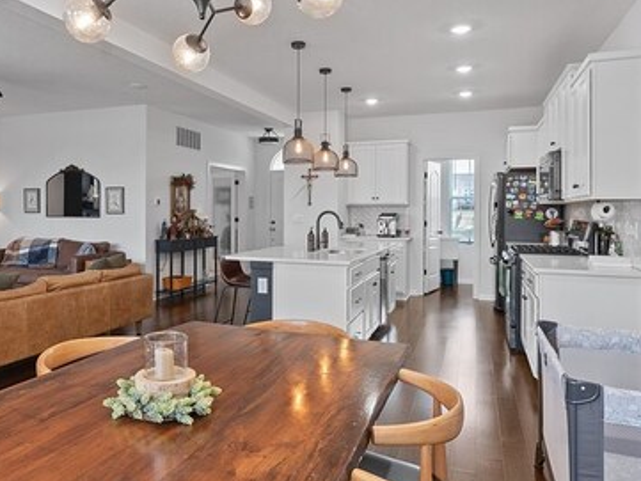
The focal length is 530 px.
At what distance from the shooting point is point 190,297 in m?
7.93

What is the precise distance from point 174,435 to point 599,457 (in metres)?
1.40

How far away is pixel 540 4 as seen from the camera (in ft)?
13.1

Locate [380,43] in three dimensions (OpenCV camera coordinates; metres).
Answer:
(0.50, -1.72, 4.70)

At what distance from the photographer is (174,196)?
26.4 ft

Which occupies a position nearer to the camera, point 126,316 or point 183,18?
point 183,18

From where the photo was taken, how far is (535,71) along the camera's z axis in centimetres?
594

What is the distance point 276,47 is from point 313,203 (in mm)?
3079

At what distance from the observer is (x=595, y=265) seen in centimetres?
403

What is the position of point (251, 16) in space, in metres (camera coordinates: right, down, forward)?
(-0.26, -0.81, 1.89)

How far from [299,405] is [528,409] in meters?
2.67

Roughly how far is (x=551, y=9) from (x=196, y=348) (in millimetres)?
3646

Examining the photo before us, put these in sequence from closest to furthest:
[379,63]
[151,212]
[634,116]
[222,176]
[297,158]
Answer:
[634,116], [297,158], [379,63], [151,212], [222,176]

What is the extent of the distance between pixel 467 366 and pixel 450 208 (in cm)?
547

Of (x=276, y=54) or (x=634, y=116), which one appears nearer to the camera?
(x=634, y=116)

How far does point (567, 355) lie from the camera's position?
2.59 meters

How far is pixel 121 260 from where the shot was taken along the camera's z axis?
5.35m

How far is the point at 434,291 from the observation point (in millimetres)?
8628

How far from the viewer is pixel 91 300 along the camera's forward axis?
4601mm

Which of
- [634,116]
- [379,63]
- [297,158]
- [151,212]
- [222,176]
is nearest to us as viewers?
[634,116]

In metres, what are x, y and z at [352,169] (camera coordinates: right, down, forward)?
(0.31, -0.77, 5.83)

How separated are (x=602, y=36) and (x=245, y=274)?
12.7 ft
